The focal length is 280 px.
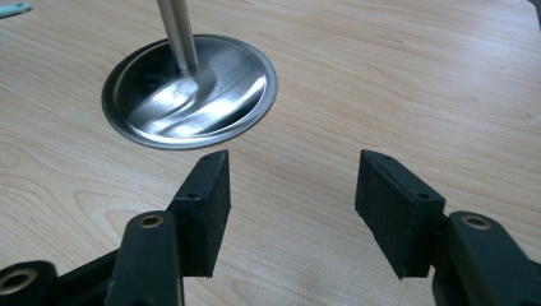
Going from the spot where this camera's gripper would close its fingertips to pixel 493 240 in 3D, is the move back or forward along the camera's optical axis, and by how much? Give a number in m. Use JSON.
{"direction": "back", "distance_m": 0.053}

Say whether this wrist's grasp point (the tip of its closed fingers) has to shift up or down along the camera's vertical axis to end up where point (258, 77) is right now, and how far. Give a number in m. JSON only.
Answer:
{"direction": "up", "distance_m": 0.072}

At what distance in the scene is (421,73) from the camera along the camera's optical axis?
0.853ft

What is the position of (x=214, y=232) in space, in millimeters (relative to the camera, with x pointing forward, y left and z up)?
(83, 16, -24)

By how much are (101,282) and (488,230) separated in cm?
9.0

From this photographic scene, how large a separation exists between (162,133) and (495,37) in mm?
358

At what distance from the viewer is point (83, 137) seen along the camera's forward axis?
0.204m

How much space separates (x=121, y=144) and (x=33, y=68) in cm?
13.5

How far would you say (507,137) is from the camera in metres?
0.215

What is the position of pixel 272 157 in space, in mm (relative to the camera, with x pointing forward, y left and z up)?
(198, -2, -3)

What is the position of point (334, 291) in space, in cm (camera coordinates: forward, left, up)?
(14.7, -3.5, -7.4)

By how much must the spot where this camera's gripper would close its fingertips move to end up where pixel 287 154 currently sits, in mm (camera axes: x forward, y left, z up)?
(87, -4, 5)

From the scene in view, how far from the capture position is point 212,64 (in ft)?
0.809

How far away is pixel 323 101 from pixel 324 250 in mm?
124

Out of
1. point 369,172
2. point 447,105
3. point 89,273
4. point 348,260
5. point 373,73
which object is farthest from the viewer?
point 373,73

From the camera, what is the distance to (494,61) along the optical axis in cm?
27.4

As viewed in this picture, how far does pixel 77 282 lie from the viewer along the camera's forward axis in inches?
2.42

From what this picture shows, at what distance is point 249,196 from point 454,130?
17.0cm

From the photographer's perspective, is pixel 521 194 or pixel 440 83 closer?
pixel 521 194

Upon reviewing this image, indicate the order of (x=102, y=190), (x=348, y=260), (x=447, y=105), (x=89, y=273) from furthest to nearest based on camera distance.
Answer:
1. (x=447, y=105)
2. (x=102, y=190)
3. (x=348, y=260)
4. (x=89, y=273)

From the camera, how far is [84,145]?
199mm

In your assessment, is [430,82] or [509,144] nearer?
[509,144]

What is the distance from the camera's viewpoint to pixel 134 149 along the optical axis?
0.649 feet

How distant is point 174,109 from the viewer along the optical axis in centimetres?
21.5

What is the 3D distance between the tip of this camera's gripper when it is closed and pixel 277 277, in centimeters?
7.2

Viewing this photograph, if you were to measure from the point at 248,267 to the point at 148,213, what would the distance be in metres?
0.096

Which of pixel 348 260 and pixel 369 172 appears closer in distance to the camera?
pixel 369 172
